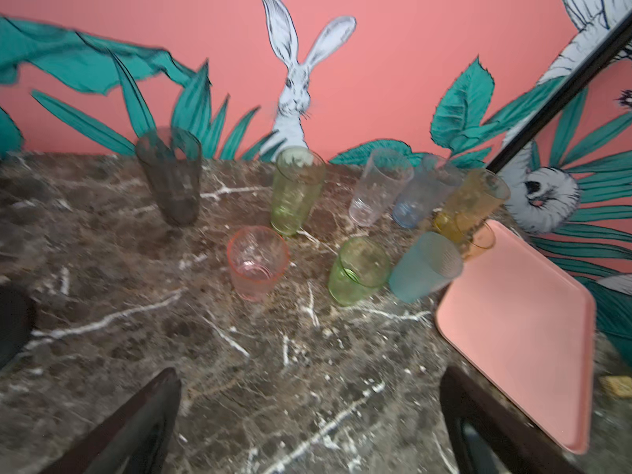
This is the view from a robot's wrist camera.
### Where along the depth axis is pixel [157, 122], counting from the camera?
About 48.5 cm.

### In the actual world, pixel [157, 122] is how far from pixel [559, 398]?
About 84.5 cm.

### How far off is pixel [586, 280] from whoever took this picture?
About 67.2 cm.

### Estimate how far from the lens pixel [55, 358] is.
About 31.4 cm.

